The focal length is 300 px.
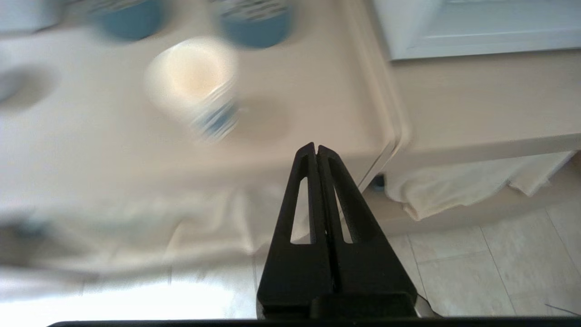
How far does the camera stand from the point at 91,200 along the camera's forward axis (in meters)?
0.397

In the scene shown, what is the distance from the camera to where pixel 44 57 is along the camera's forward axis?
0.431m

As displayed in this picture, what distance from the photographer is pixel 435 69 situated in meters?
0.444

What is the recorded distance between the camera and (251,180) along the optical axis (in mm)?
426

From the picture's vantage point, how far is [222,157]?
0.373m

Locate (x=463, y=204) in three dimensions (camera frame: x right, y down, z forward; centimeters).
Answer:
(51.4, 11.4, 88.0)

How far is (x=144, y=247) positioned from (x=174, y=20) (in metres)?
0.596

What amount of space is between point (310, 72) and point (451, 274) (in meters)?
1.135

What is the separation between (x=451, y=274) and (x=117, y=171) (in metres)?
1.270

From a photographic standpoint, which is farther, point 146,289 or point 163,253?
point 146,289

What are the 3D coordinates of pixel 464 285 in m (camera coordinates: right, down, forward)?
(0.695, 0.480, 1.179)

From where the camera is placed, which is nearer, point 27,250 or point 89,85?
point 89,85

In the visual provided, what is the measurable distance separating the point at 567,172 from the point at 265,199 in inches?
38.53

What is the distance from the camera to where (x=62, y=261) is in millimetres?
792

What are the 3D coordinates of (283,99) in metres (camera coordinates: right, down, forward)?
(-0.011, -0.093, 0.413)

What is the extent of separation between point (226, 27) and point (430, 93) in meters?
0.310

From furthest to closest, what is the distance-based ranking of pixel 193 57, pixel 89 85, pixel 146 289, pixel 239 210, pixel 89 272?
pixel 146 289, pixel 89 272, pixel 239 210, pixel 89 85, pixel 193 57

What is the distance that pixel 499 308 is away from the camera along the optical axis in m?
1.154

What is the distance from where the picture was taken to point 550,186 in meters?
0.930

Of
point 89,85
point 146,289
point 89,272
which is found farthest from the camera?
point 146,289

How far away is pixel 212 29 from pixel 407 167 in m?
0.376

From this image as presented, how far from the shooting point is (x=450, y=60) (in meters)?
0.453

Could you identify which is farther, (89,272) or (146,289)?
(146,289)
